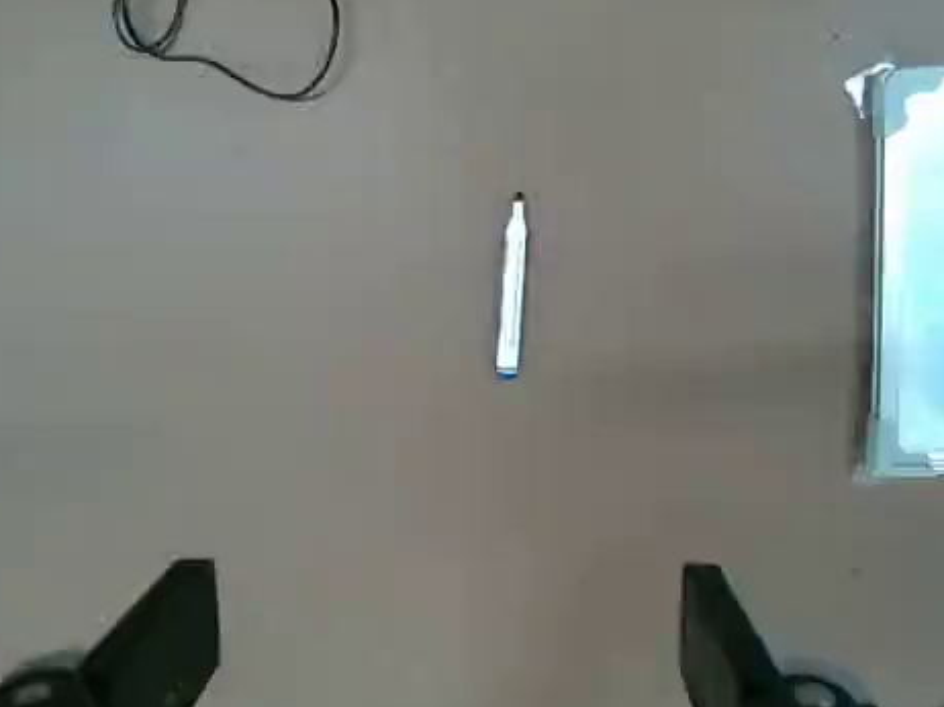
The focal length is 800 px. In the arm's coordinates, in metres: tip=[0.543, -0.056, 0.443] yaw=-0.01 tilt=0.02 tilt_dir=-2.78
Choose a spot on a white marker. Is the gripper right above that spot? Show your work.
White marker: pixel (517, 229)
Spot straight below the gripper: (508, 307)
Gap right in the picture ≈ 0.007 m
Gap up in the picture ≈ 0.057 m
Picture right, in the arm's axes = (cos(yaw), sin(yaw)) = (cos(-0.01), sin(-0.01)) = (1.000, -0.010)
Picture up, in the arm's axes = (-sin(yaw), cos(yaw)) = (0.010, 1.000)
Move = gap right × picture right + gap up × picture up = 0.007 × (1.000, -0.010) + 0.057 × (0.010, 1.000) = (0.008, 0.057) m
Goal = tip + move = (0.543, -0.056) + (0.008, 0.057) = (0.551, 0.001) m
Length of the move = √(0.008² + 0.057²) = 0.058 m
Lined up (within 0.02 m)? 0.058 ≥ 0.02, so no
